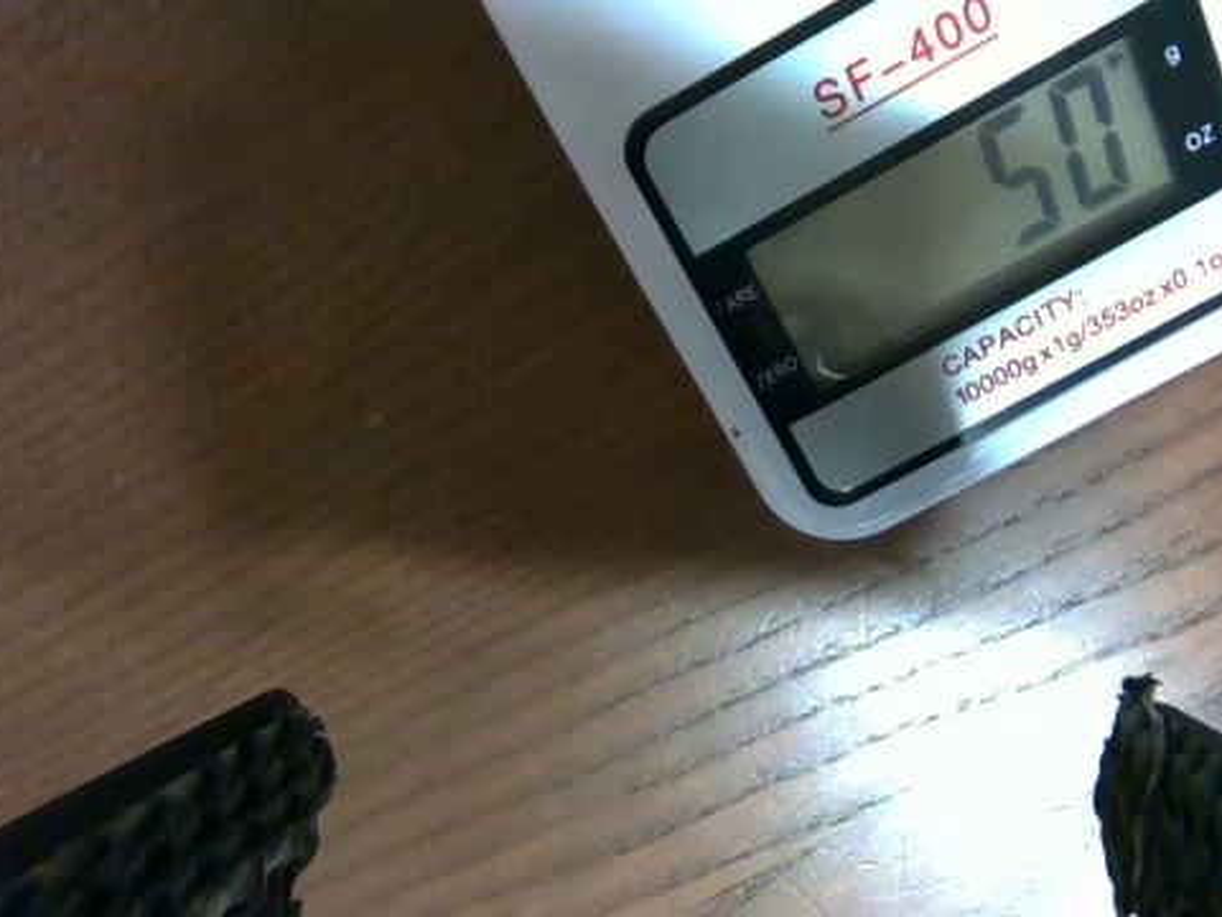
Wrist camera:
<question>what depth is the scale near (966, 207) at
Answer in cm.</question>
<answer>10.2 centimeters</answer>
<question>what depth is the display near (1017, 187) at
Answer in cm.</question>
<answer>10.2 centimeters</answer>
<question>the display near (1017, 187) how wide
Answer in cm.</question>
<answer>1.9 centimeters</answer>
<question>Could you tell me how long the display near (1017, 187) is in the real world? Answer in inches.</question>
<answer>2.0 inches</answer>
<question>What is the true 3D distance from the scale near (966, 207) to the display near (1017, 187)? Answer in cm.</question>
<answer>0.7 centimeters</answer>
